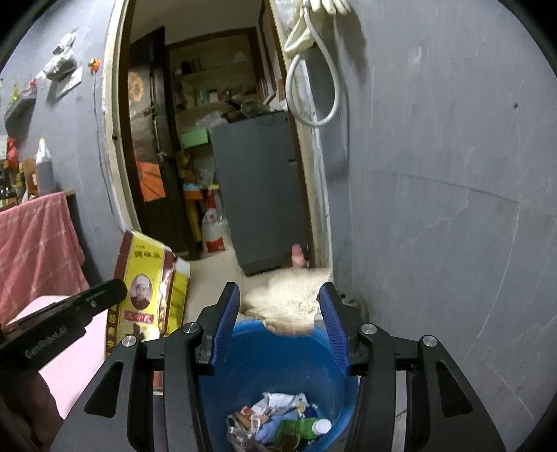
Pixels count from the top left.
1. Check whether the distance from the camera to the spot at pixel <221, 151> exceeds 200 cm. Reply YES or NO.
NO
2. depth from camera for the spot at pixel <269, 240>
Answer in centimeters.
It's 117.2 cm away.
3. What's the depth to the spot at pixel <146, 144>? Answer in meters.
Around 1.271 m.
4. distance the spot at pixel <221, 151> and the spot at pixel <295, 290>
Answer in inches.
About 39.2 in.
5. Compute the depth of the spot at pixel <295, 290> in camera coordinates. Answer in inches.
Roughly 4.9 in from the viewpoint.
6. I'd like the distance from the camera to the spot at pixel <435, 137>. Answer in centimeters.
Roughly 29.7 cm.
